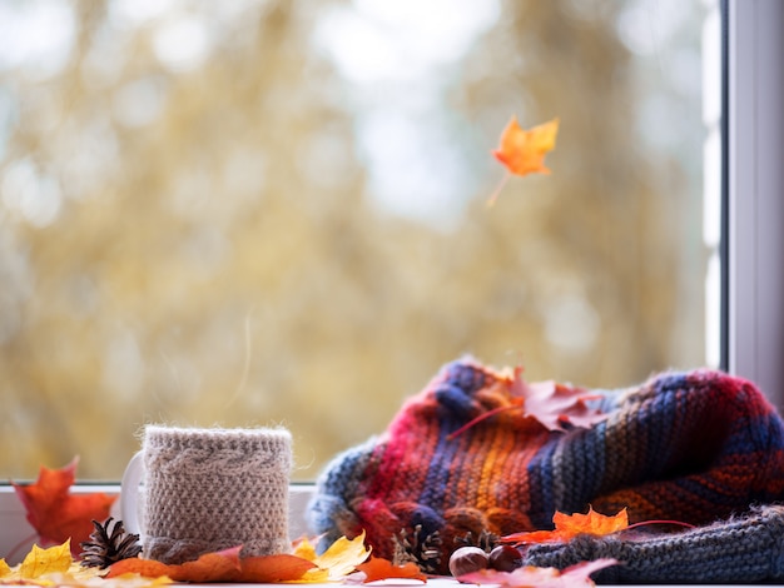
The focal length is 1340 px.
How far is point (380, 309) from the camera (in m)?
1.270
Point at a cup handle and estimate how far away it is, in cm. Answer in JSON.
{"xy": [132, 494], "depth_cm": 92.6}
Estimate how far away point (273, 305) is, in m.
1.234
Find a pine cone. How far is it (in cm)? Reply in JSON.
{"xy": [109, 546], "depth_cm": 88.8}
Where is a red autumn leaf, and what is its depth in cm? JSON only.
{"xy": [219, 567], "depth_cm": 84.0}
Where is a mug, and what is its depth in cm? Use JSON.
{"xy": [208, 492], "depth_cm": 86.3}
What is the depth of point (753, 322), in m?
1.129
